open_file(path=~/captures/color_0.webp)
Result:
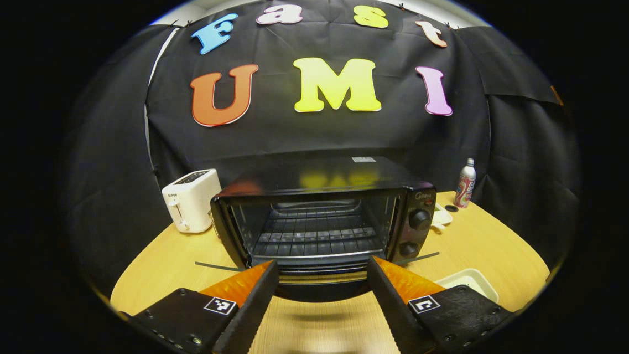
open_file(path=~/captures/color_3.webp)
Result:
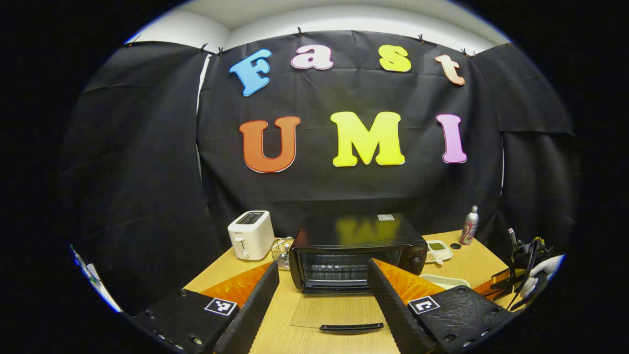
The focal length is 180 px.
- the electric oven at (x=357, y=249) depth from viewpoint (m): 0.33
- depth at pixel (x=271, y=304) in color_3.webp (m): 0.33
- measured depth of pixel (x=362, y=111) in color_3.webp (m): 0.73
